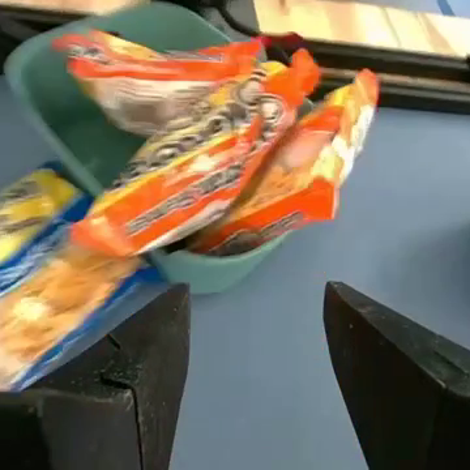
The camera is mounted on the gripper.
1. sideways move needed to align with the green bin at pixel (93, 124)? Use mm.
left 116
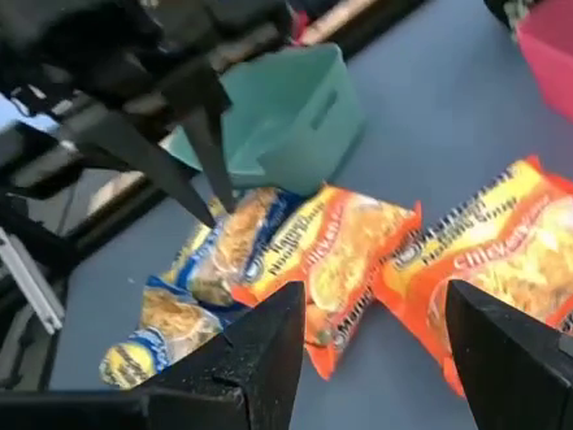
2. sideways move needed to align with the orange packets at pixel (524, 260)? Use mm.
right 83
